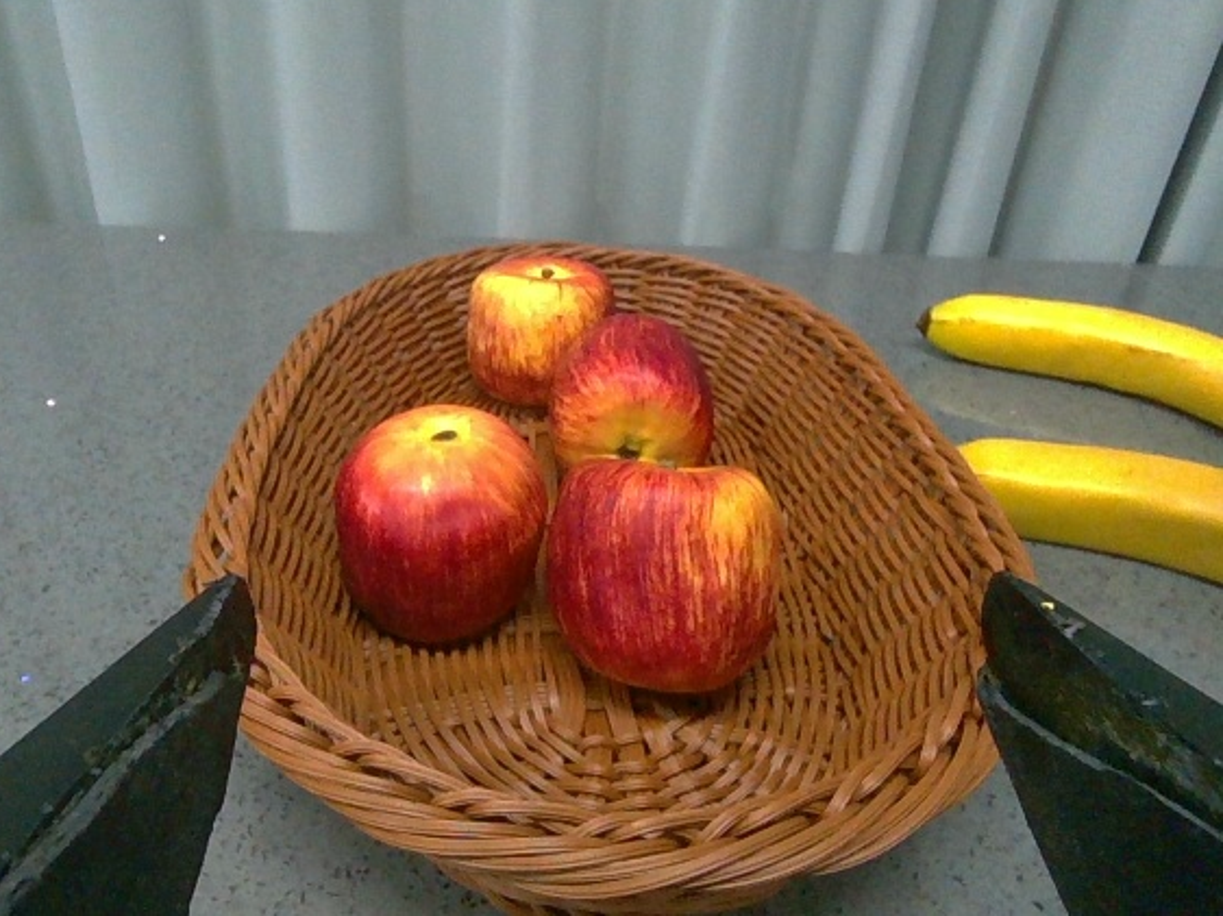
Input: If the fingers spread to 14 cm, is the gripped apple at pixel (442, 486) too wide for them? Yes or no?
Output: no
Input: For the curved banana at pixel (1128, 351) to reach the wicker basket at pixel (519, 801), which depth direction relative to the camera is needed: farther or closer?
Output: closer
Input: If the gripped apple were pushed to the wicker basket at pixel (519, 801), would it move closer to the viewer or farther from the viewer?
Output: closer
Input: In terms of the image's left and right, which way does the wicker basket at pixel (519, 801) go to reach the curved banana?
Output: right
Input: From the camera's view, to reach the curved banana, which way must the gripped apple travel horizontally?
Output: right
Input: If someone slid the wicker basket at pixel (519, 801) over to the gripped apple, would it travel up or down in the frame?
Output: up
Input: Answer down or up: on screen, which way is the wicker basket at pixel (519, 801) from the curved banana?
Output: down
